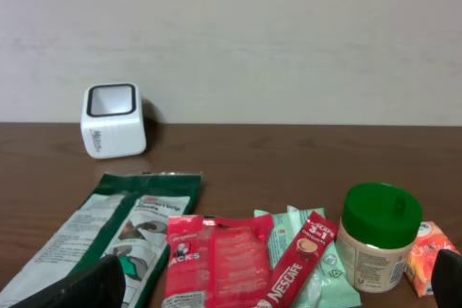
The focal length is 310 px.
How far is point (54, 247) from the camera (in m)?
0.306
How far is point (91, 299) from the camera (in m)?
0.076
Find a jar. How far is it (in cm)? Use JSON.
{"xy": [382, 216], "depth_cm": 25.0}
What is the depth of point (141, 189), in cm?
38.9
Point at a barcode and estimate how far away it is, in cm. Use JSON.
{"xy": [399, 268], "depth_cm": 26.9}
